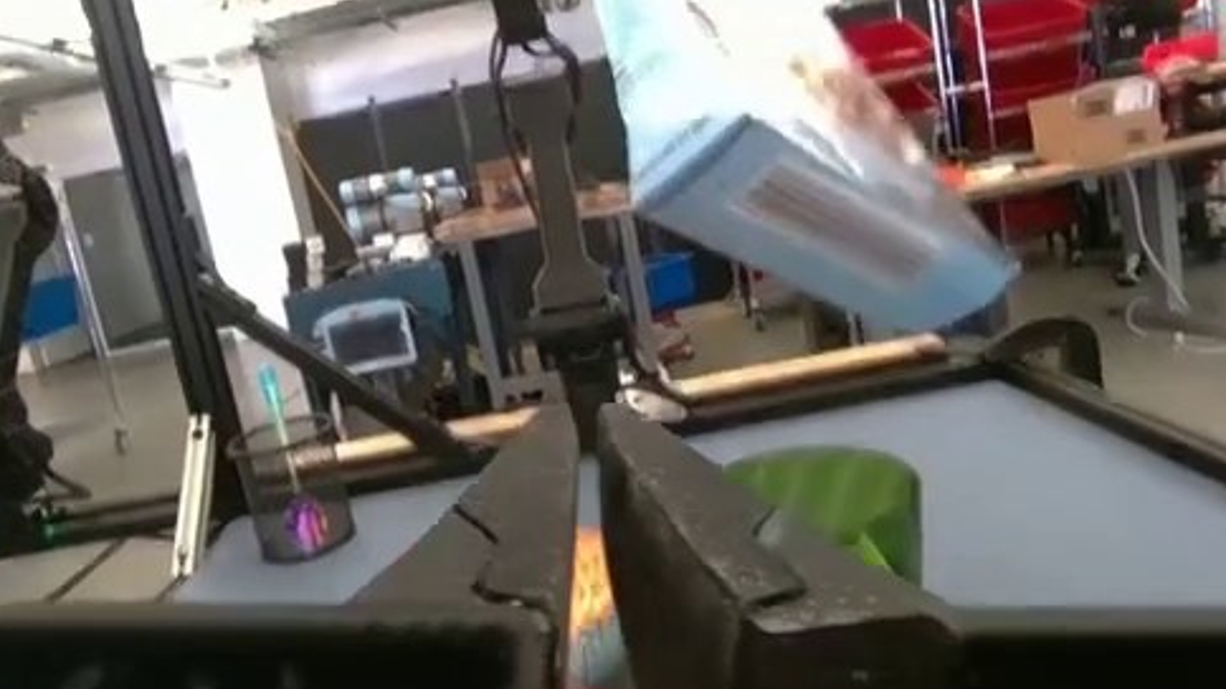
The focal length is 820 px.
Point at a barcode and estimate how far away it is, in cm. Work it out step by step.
Position in the image: (799, 201)
Endpoints: (826, 250), (855, 193)
Size in pixels = √((855 − 826)² + (250 − 193)²) = 64 px
True size ≈ 2.6 cm
Distance = focal length × true size ÷ size in pixels = 820 × 2.6 ÷ 64 = 33.3 cm
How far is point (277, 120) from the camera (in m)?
5.043
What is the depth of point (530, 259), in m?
3.061
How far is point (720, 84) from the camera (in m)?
0.299
